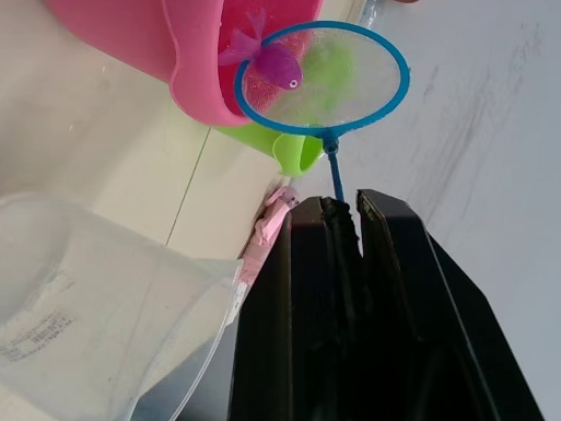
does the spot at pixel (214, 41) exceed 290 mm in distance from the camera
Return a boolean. false
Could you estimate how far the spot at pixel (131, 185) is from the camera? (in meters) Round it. roughly 0.30 m
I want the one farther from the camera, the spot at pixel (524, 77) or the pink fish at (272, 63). the spot at pixel (524, 77)
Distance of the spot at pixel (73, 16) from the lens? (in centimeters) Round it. roughly 17 cm
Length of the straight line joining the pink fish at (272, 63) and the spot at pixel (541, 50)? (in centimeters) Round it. roughly 66 cm
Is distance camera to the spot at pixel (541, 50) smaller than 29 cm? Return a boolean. false
